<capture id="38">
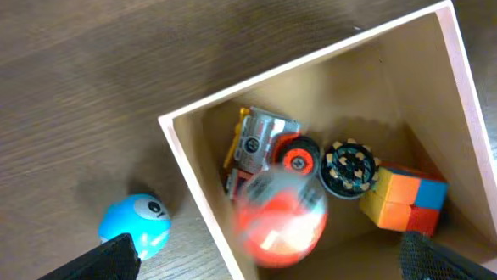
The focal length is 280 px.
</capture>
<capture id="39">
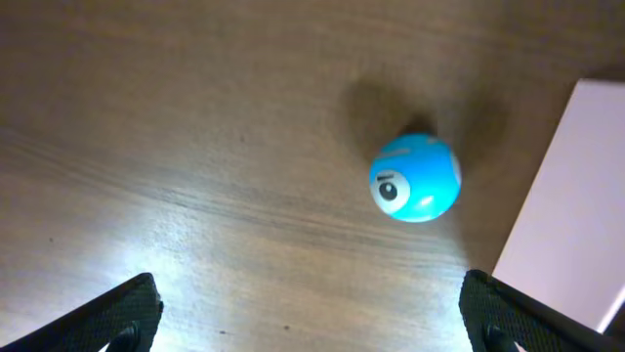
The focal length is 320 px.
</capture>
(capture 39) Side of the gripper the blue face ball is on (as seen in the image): right
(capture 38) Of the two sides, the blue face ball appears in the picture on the left.
